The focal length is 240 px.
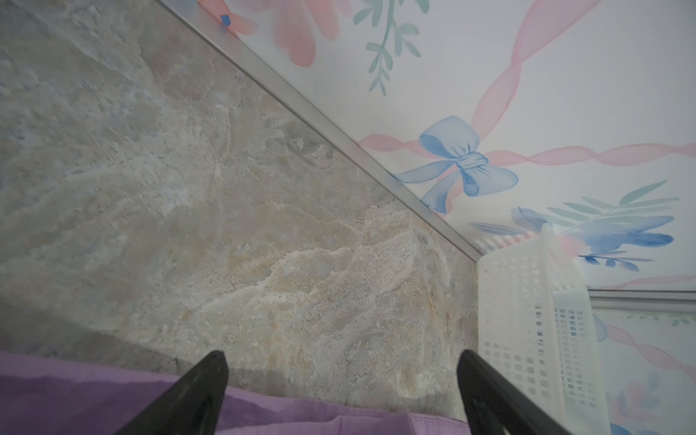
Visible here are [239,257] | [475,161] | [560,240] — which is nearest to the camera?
[239,257]

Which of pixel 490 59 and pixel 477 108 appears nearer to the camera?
pixel 490 59

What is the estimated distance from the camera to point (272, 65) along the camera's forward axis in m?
0.225

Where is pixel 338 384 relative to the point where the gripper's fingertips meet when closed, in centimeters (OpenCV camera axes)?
(-0.5, 7.9, 11.1)

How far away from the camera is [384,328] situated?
0.831 feet

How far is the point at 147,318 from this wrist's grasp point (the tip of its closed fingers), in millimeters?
114

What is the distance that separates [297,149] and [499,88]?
7.14 inches

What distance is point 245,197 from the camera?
0.179 meters

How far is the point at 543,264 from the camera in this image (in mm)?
326

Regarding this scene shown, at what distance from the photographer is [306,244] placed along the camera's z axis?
0.208 meters

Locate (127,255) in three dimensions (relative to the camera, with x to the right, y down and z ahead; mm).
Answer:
(-118, 17, 132)

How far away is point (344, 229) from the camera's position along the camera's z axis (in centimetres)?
24.0

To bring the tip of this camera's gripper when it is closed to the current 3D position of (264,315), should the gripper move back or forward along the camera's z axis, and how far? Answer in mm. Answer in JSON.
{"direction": "forward", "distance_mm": 80}

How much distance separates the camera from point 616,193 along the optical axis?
0.282 m

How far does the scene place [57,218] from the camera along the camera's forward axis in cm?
11.8

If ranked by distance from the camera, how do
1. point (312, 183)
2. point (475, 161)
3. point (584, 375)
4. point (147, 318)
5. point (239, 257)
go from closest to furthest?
point (147, 318) < point (239, 257) < point (312, 183) < point (475, 161) < point (584, 375)

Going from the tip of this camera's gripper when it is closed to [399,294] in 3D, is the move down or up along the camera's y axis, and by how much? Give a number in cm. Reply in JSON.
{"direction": "down", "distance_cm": 2.8}

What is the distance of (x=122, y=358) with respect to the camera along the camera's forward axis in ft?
0.408

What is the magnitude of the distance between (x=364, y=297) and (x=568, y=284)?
486mm

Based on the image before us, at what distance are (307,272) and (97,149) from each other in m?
0.147

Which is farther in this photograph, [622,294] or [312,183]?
[622,294]

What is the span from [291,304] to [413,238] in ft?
0.599

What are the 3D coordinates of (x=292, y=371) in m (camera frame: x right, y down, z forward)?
(-0.038, 0.105, 0.182)

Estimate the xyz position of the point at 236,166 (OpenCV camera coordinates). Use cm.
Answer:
(-7.9, -3.7, 17.9)

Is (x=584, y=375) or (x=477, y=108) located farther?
(x=584, y=375)

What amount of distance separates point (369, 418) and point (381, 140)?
0.859 feet

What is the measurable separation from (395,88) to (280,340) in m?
0.224
